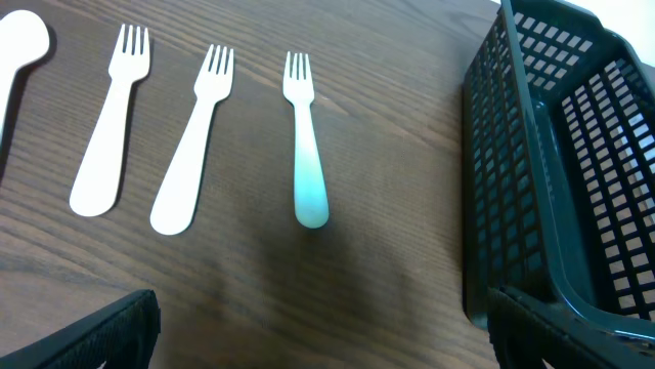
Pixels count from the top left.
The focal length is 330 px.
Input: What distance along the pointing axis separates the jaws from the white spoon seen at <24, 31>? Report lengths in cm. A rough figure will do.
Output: 19 cm.
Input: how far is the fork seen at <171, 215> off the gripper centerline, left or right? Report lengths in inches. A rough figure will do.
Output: 4 in to the left.
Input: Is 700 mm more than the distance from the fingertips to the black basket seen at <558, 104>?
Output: Yes.
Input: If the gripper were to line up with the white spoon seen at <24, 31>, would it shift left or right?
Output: Left.
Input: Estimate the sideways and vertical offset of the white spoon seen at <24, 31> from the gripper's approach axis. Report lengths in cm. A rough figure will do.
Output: 22 cm to the left, 7 cm up.
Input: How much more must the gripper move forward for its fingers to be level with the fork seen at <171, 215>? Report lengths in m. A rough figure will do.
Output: 0.10 m.
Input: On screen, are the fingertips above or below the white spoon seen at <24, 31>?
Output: Below.
